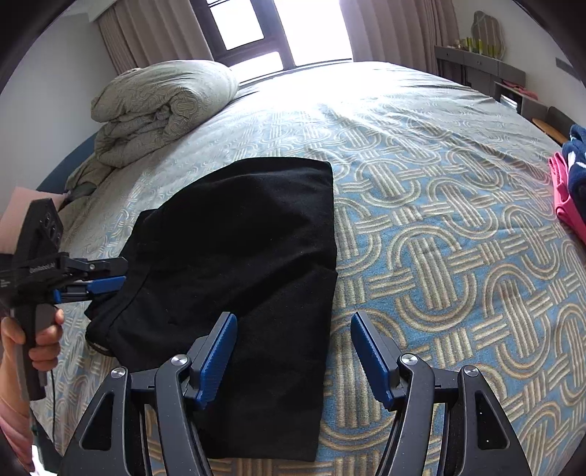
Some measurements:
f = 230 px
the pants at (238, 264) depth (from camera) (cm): 18.1
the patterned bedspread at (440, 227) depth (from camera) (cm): 17.3
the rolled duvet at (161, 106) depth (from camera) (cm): 61.0
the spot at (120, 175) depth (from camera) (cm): 68.6
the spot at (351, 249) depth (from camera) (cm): 19.1
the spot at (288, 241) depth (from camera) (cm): 17.7
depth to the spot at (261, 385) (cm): 12.6
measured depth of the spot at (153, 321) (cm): 17.3
